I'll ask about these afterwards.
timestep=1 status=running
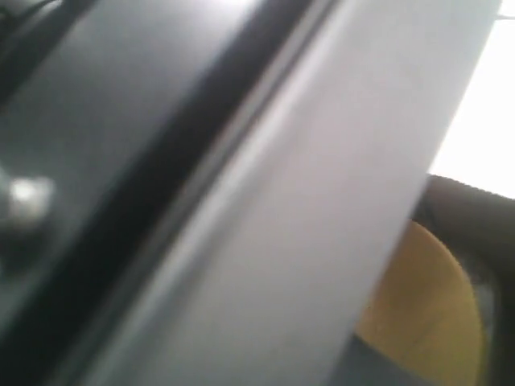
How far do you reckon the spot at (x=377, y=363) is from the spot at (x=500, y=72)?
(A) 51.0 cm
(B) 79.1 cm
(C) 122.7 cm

A

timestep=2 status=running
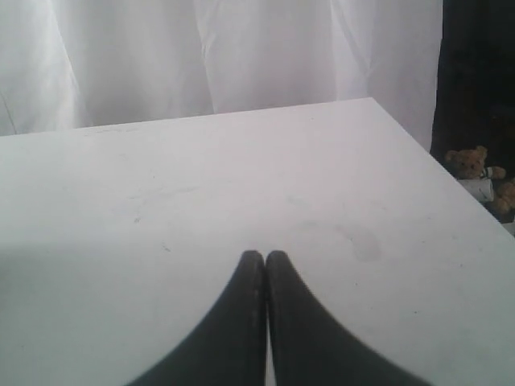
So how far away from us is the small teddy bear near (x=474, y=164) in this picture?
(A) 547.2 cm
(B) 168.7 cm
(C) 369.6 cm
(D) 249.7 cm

B

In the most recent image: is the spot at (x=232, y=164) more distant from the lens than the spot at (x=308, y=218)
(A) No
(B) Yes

B

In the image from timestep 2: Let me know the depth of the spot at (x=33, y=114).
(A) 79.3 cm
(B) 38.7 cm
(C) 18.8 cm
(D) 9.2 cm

A

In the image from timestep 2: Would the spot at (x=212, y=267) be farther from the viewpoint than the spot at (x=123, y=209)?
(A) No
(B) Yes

A

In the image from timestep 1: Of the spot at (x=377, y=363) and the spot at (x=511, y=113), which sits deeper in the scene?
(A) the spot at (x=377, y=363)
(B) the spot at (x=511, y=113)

B

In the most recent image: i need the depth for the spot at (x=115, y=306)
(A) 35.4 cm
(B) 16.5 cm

A

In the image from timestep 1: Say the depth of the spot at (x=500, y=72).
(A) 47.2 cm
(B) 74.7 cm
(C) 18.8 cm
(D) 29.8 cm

A

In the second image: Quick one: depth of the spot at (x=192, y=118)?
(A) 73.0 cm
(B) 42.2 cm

A

